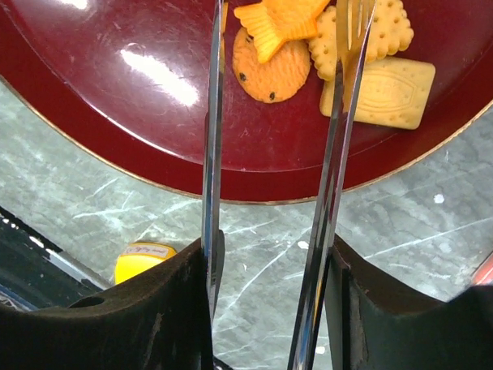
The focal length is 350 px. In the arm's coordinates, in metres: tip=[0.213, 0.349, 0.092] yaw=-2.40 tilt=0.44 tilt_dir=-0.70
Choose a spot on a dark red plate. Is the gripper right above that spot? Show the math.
Dark red plate: pixel (101, 60)
Going straight down, the gripper lands at: (284, 176)
Gap right in the image: about -0.101 m
Gap up in the image: about 0.065 m
Image right, in the arm's axes = (cos(yaw), sin(yaw)) = (cos(-2.40), sin(-2.40)) = (-0.737, -0.675)
Image up, in the arm's axes = (-sin(yaw), cos(yaw)) = (0.675, -0.737)
Move = gap right * image right + gap up * image up = -0.101 * (-0.737, -0.675) + 0.065 * (0.675, -0.737) = (0.118, 0.020) m
Goal = tip + move = (0.213, 0.349) + (0.118, 0.020) = (0.331, 0.369) m
Length of the move = sqrt(0.118^2 + 0.020^2) = 0.120 m
Lined up (within 0.02 m)? 0.120 >= 0.02, so no
